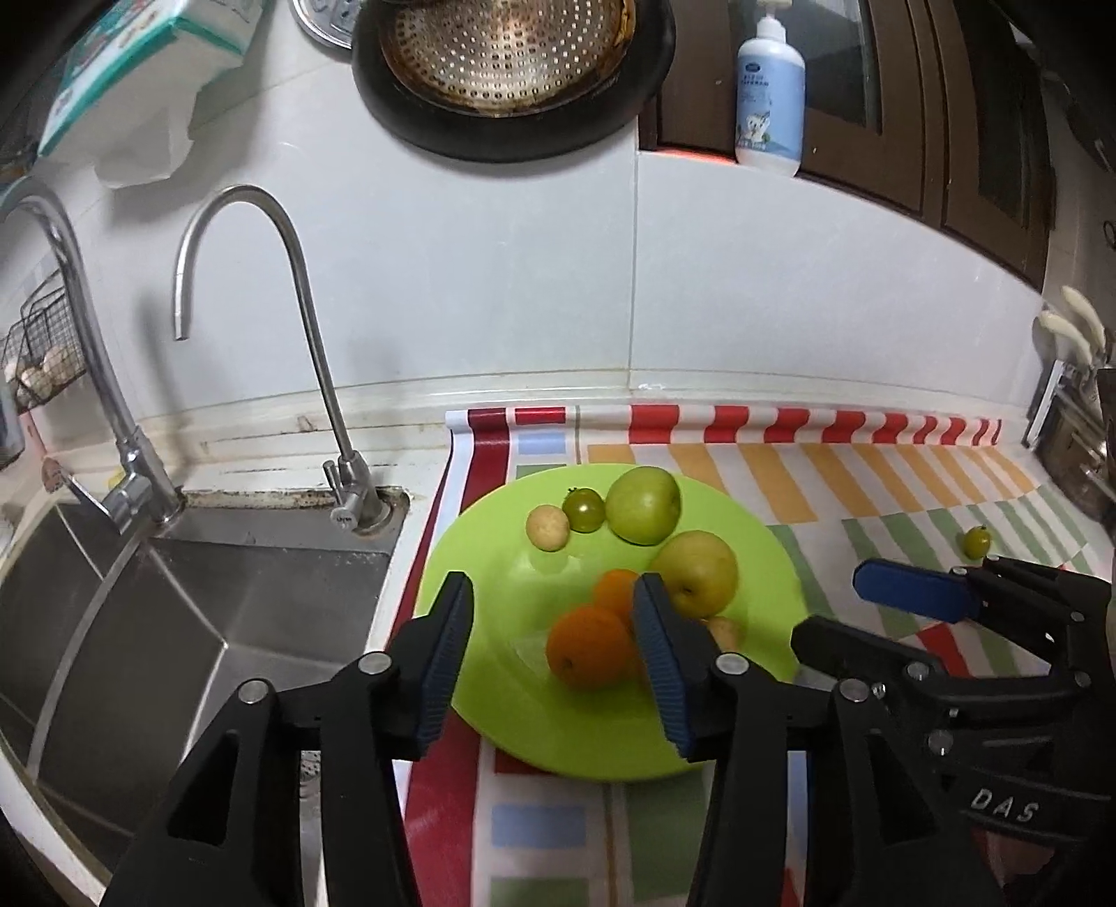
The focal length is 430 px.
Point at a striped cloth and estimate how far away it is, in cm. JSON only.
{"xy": [846, 486], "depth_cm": 31.8}
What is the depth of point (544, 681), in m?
0.195
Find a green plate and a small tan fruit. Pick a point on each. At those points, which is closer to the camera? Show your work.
Green plate: at (606, 735), depth ≈ 16.6 cm
Small tan fruit: at (548, 527), depth ≈ 26.0 cm
Comparison: 16.6 < 26.0
Closer to the camera: green plate
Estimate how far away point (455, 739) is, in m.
0.175
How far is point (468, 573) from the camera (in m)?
0.244
